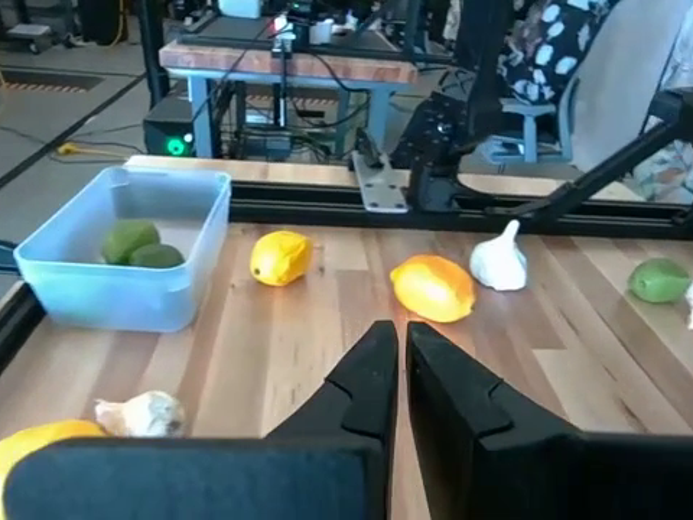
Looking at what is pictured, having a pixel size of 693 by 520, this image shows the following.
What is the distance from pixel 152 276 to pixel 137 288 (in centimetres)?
1.8

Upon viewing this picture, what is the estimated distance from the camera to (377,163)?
65.3 centimetres

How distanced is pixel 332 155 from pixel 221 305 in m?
2.227

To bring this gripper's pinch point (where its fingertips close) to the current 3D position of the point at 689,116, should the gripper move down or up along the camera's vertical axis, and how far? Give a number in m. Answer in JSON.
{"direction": "up", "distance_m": 0.122}

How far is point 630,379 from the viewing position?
14.65 inches

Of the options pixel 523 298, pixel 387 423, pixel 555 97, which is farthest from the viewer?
pixel 555 97

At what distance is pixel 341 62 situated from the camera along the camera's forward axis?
1.486 m

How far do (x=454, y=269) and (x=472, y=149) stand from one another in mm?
169

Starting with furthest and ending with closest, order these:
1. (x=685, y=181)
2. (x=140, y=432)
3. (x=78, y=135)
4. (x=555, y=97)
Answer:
(x=78, y=135)
(x=685, y=181)
(x=555, y=97)
(x=140, y=432)

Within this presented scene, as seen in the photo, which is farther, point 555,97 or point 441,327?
point 555,97

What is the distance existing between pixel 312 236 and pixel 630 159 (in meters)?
0.377

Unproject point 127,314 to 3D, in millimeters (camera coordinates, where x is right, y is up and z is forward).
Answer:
(-170, -42, 368)

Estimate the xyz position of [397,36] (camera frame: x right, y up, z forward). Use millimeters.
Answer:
(195, 842, 1761)

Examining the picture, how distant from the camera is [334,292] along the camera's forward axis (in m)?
0.445

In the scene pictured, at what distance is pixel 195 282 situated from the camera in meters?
0.380

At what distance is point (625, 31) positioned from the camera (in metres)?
2.859

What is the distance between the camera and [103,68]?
14.235 feet

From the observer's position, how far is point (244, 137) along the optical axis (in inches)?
96.31

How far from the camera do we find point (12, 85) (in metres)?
3.724

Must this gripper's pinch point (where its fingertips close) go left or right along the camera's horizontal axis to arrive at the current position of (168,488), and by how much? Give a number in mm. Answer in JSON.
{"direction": "left", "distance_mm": 28}

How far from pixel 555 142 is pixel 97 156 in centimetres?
249.9

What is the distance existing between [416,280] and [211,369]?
0.599 feet

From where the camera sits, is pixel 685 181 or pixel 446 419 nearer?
pixel 446 419

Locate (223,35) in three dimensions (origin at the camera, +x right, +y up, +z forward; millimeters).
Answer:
(-422, 769, 1616)

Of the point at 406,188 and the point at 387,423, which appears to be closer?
the point at 387,423

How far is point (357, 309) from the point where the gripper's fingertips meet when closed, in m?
0.316

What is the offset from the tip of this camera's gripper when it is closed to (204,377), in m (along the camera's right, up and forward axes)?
(-0.118, -0.066, 0.237)
